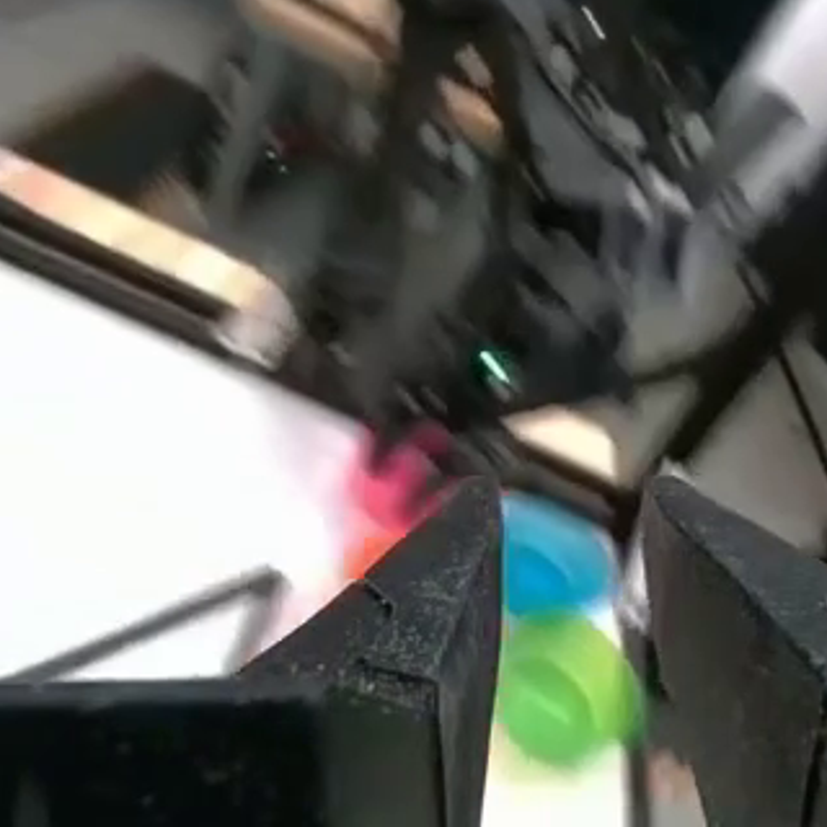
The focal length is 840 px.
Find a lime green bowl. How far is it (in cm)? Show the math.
Location: (567, 701)
Endpoints: (524, 618), (594, 750)
Span in pixels = √((594 − 524)² + (750 − 618)²) = 149 px
Actual span ≈ 11.5 cm
Depth = focal length × actual span ÷ span in pixels = 840 × 11.5 ÷ 149 = 64.8 cm
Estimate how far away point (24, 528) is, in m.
0.576
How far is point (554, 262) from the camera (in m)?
0.541
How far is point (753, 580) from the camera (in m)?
0.075
